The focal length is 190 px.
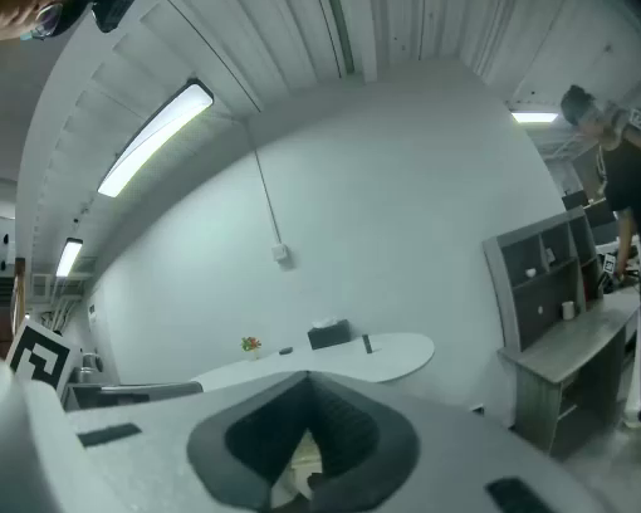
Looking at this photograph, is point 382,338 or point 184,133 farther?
point 184,133

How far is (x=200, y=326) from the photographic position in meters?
1.227

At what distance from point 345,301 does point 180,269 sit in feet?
4.448

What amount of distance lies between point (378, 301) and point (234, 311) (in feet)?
3.058

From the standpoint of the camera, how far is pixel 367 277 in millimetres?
1021

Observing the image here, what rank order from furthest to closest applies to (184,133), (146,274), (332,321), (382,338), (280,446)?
(146,274), (184,133), (332,321), (382,338), (280,446)

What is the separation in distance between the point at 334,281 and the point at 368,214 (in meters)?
0.428

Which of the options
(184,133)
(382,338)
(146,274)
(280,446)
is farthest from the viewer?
(146,274)

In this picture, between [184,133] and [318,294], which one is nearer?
[318,294]

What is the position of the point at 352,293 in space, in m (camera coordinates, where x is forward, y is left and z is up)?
(1.024, -0.178, -0.203)

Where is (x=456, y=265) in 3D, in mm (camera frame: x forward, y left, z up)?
(918, -744, -33)

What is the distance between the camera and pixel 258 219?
1.235 m

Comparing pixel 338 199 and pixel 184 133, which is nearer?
pixel 338 199

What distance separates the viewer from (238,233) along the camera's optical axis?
1259 millimetres

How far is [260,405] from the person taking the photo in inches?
2.38

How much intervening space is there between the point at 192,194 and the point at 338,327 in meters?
1.601

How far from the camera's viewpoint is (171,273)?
1.383 meters

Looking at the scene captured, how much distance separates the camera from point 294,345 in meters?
1.044

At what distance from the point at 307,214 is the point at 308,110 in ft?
2.855

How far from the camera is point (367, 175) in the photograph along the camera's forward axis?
3.646ft

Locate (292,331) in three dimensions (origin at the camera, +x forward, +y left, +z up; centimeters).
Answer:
(106.2, 16.9, -44.5)

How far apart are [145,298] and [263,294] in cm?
145.7

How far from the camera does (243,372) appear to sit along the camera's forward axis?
2.556ft
